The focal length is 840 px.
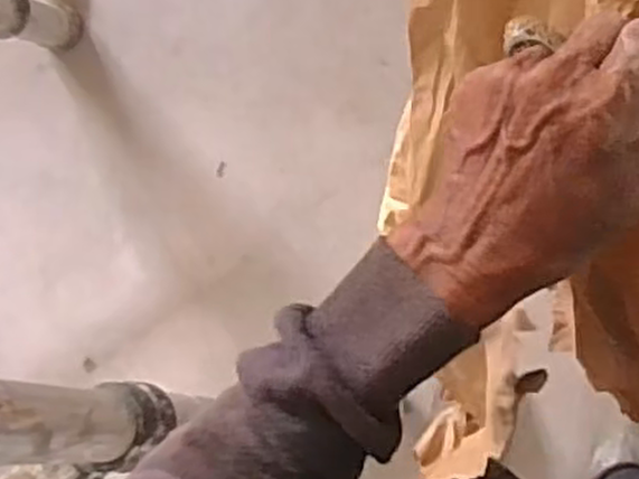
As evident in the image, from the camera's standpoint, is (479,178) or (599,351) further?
(599,351)

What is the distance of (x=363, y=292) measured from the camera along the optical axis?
35.1 centimetres

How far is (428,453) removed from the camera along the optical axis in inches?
27.88

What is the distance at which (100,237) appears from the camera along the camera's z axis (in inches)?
52.82

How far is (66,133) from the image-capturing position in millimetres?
1364

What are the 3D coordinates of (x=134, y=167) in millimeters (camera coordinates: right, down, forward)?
(-287, -116, 1319)

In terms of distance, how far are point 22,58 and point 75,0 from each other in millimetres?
126

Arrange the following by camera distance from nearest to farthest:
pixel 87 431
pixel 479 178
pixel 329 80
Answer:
pixel 479 178, pixel 87 431, pixel 329 80

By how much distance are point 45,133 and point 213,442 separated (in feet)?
3.675

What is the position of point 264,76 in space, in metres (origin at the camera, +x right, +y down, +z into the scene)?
(-0.086, -0.260, 1.312)

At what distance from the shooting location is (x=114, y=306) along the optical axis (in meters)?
1.341

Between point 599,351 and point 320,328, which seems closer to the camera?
point 320,328

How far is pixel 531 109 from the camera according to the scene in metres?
0.310

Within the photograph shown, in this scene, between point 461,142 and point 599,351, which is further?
point 599,351

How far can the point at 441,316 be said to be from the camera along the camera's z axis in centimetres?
33.6

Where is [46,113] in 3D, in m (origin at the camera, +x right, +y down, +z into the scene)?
(-0.440, -0.207, 1.365)

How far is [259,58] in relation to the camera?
1.310 m

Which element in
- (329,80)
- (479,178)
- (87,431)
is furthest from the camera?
(329,80)

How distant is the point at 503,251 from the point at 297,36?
103.9cm

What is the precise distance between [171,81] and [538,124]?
1068mm

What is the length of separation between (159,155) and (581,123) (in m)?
1.082

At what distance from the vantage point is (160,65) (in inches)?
51.48

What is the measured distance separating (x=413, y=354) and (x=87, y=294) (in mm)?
1090
